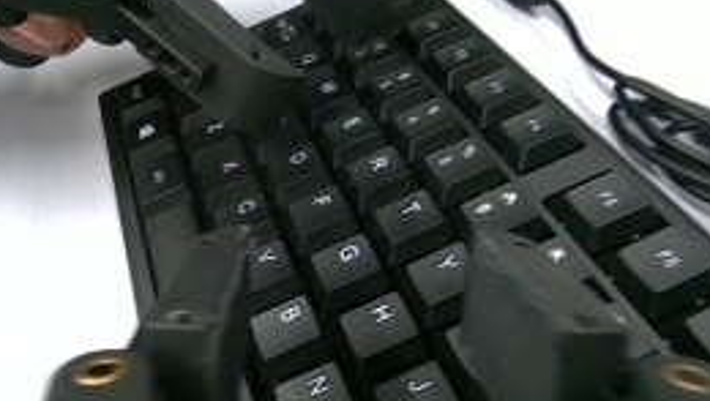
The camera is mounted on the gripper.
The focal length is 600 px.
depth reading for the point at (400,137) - 6.7 inches
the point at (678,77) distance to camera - 7.8 inches
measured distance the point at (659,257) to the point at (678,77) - 3.6 inches
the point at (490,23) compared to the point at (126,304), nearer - the point at (126,304)
